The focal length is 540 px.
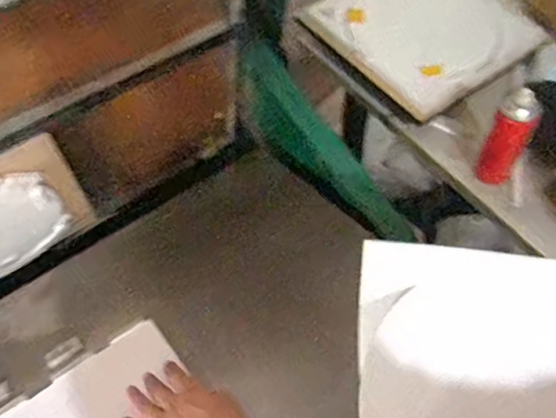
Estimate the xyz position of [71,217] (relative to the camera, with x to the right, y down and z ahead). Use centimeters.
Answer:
(-35.3, 1.7, 95.0)

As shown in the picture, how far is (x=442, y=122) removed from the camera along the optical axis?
100.1cm

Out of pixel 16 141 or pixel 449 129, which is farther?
pixel 449 129

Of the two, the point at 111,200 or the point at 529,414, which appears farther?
the point at 111,200

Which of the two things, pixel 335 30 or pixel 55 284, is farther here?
pixel 335 30

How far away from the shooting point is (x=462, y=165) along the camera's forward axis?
3.124ft

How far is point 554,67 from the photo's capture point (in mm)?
1075

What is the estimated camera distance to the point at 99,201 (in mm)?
993

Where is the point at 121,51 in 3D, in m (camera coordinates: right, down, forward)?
(-0.228, -0.230, 0.829)

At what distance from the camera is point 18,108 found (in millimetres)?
795

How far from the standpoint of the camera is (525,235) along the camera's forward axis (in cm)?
87.5

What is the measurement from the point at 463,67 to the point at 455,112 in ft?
0.285

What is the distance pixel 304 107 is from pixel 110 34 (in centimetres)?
30.3

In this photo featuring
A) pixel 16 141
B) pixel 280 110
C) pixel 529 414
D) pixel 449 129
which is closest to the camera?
pixel 529 414

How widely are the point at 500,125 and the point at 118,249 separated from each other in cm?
67.4

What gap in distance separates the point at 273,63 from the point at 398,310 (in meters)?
0.548

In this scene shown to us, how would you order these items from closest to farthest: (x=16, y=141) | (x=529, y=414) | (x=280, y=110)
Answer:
1. (x=529, y=414)
2. (x=16, y=141)
3. (x=280, y=110)

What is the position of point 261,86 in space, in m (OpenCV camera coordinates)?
(-0.024, -0.197, 0.895)

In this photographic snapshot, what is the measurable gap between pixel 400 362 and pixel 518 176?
0.607 meters

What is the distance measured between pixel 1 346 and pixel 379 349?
2.036 ft

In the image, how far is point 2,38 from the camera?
750 millimetres

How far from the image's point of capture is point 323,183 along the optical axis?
891 millimetres
